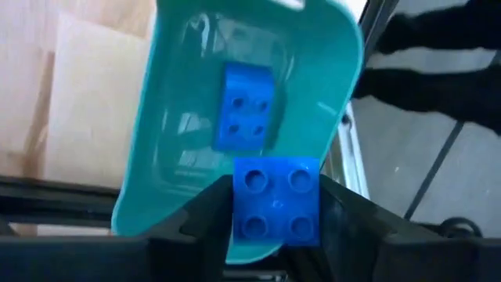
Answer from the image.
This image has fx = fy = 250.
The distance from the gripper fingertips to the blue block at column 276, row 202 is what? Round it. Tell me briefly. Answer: The blue block at column 276, row 202 sits 0.02 m from the gripper's fingertips.
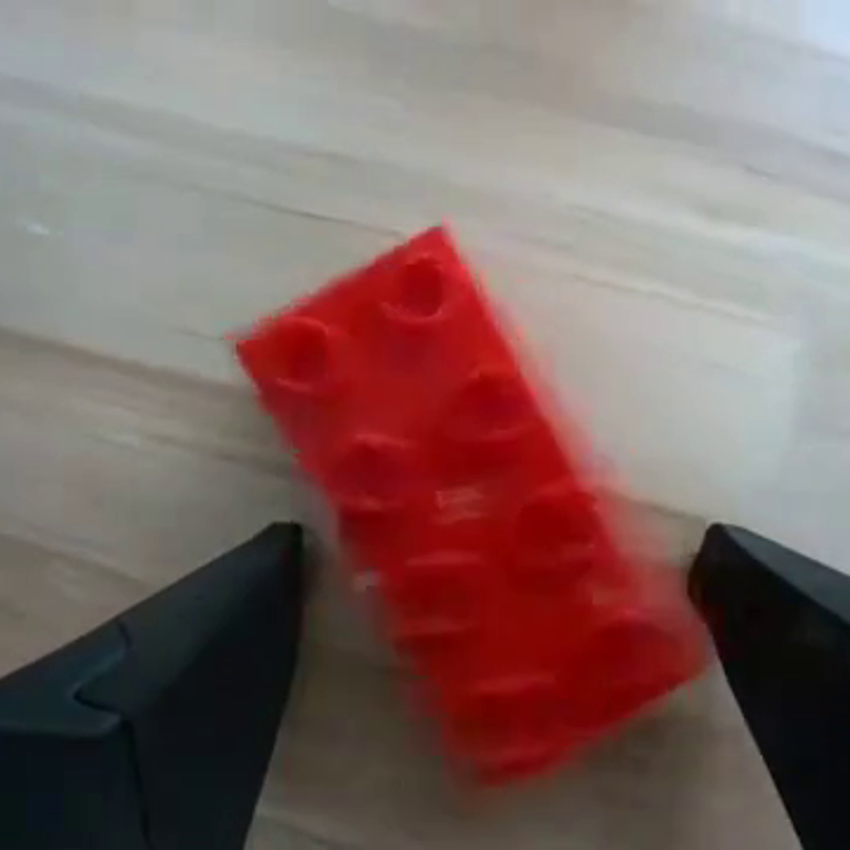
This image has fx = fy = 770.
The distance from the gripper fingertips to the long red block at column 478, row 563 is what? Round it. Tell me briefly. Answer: The long red block at column 478, row 563 sits 0.02 m from the gripper's fingertips.
